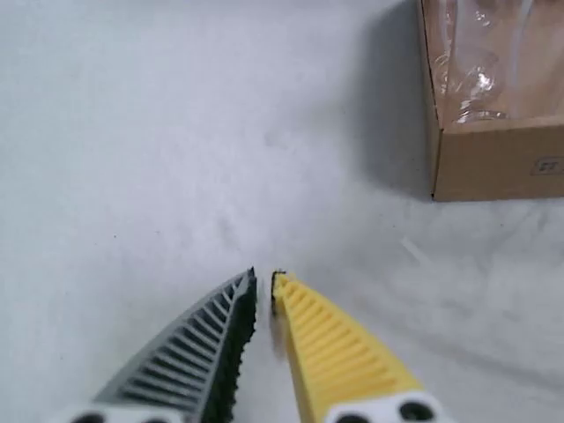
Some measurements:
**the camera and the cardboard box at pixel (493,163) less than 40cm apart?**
Yes.

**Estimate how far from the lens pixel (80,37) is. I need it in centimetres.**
32.2cm.

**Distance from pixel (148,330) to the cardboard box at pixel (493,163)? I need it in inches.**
6.5in.

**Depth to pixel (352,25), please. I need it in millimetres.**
242mm.

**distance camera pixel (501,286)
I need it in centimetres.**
15.6cm.

